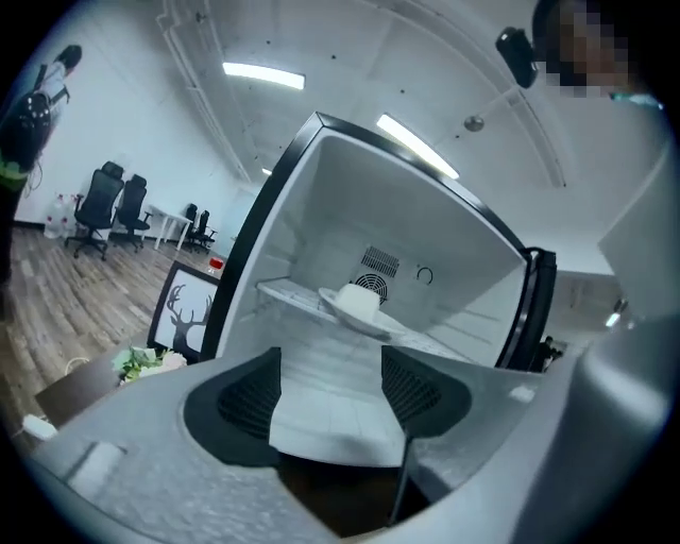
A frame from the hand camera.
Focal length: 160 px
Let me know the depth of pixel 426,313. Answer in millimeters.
373
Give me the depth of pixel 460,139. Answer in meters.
1.270
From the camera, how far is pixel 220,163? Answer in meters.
3.165
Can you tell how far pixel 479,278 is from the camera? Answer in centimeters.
26.1
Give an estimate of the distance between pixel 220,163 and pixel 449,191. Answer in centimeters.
515.6
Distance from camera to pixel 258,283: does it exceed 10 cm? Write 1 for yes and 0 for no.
1
